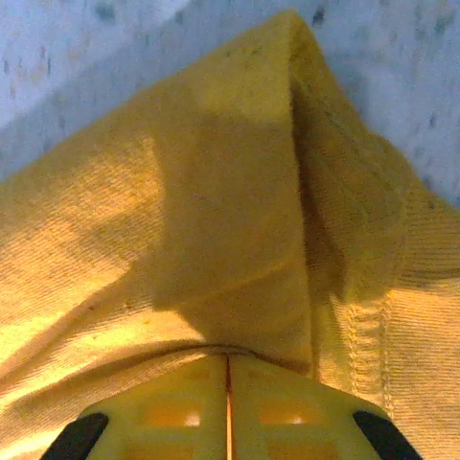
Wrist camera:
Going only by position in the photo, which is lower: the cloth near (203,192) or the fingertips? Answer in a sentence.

The fingertips are lower in the photo.

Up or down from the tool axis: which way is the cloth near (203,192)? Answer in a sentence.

For pointing at the cloth near (203,192), the required vertical shift in the end effector's frame is up.

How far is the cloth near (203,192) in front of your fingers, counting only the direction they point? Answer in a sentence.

To be level with the cloth near (203,192), the gripper must still advance 8 millimetres.

